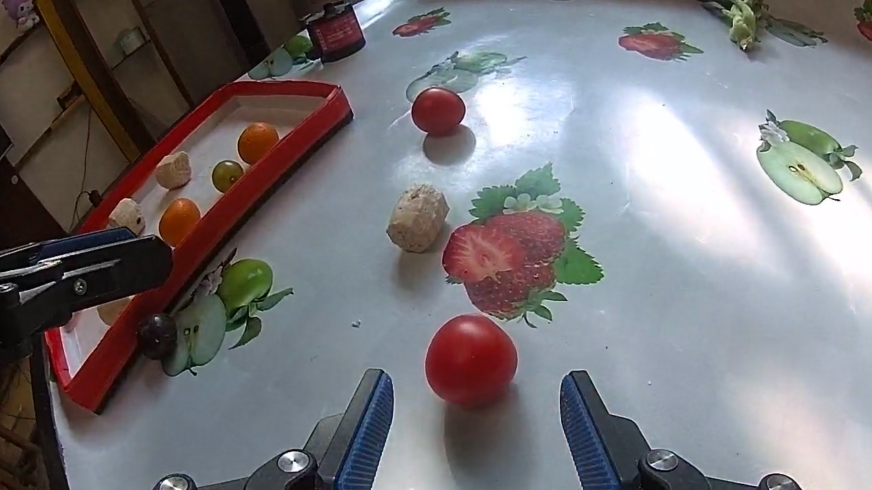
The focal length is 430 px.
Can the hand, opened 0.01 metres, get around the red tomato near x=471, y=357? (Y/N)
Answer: N
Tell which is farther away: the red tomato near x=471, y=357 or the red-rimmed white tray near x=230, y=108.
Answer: The red-rimmed white tray
